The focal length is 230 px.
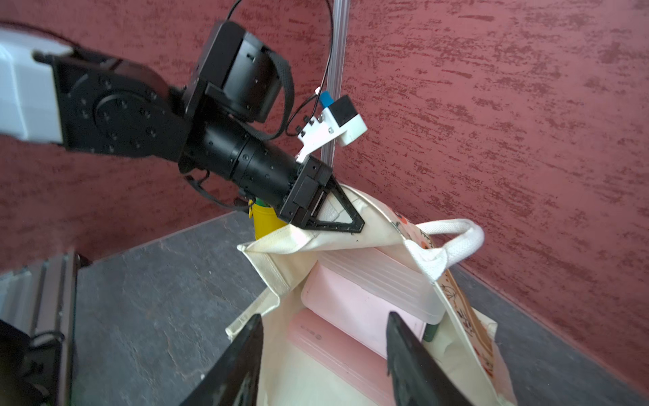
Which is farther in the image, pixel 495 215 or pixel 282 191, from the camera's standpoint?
pixel 495 215

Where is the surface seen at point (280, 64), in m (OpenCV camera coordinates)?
(-0.033, -0.101, 0.184)

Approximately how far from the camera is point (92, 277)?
0.46 meters

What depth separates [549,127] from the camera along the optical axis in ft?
1.26

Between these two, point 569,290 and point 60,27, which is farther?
point 569,290

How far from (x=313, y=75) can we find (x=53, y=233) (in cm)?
71.3

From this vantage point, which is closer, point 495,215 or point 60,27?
point 60,27

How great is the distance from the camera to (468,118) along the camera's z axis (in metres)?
0.48

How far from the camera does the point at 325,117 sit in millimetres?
246

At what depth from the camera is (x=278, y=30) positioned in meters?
0.57

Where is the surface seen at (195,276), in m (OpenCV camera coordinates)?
(-0.265, 0.155, 0.484)

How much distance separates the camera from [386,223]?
0.885ft

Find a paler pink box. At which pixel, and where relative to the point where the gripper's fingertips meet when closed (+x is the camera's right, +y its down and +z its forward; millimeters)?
[351,298], offset (48, 97, 265)

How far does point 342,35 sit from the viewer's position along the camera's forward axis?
65.4 centimetres

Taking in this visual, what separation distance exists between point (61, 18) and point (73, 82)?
391mm

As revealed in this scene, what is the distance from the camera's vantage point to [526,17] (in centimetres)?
36.7

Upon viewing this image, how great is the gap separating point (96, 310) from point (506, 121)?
82.6cm

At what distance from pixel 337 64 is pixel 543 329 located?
776mm

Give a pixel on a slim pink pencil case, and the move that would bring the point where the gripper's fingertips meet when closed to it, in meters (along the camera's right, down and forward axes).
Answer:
[337,351], offset (0.025, 0.165, 0.250)
